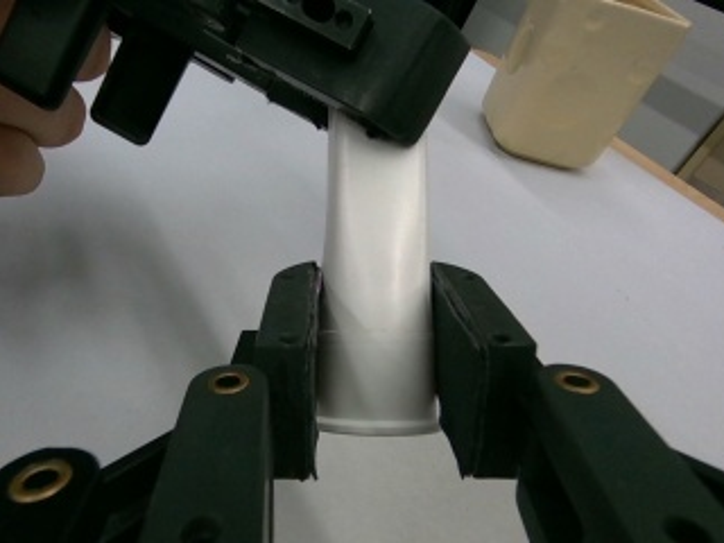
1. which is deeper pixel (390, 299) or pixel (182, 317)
Pixel (182, 317).
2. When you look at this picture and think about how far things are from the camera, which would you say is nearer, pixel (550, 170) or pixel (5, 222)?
Pixel (5, 222).
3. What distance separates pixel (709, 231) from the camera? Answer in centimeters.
~36.5cm.
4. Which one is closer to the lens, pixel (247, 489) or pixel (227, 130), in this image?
Pixel (247, 489).
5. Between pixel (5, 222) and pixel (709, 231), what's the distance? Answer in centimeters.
~43.0cm.
